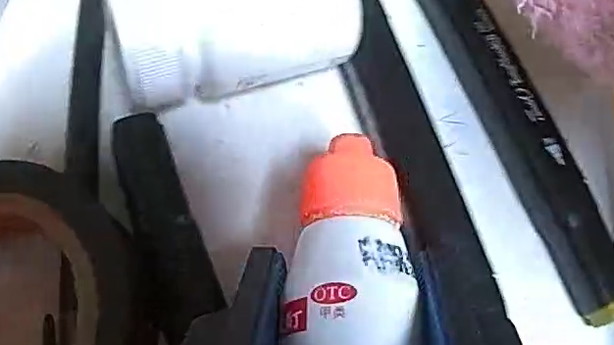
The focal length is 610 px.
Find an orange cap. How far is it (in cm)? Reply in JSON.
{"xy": [347, 180], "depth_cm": 12.9}
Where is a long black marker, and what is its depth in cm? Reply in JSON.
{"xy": [533, 150], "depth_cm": 14.9}
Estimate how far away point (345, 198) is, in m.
0.125
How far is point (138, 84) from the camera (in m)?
0.132
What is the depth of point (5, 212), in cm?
10.4
